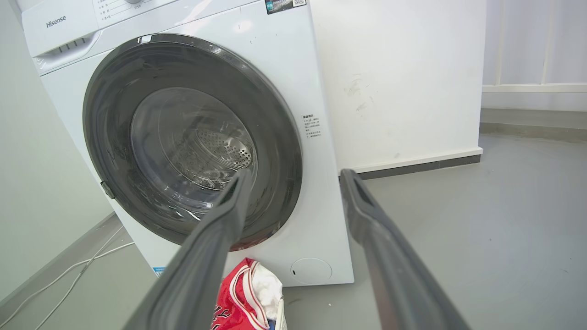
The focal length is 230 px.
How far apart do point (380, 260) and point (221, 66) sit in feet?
1.263

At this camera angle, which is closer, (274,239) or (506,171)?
(274,239)

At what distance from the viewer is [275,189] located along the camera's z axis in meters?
0.470

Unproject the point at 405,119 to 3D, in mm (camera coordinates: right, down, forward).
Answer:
(499, -186, 1000)

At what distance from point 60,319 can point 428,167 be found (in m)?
1.632

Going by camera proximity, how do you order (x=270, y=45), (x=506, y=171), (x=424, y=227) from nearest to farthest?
(x=270, y=45)
(x=424, y=227)
(x=506, y=171)

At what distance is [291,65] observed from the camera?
0.403 metres

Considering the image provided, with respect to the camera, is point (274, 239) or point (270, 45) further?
point (274, 239)

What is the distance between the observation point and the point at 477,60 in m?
0.870

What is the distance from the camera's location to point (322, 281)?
25.21 inches

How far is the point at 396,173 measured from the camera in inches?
43.98

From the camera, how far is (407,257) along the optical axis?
6.7 centimetres

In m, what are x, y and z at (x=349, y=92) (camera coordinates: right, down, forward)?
(0.244, -0.299, 0.974)

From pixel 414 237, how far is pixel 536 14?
4.470 ft

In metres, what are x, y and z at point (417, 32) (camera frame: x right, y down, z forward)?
(0.477, -0.492, 0.851)

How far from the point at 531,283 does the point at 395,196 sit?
1.625ft

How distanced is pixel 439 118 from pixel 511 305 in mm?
726

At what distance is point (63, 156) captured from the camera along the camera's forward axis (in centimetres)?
109.8

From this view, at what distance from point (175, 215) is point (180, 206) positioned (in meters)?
0.024

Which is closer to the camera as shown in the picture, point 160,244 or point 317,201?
point 317,201

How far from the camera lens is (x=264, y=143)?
1.432 ft

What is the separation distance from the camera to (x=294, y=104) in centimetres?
43.3

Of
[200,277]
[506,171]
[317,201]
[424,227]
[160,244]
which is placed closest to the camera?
[200,277]
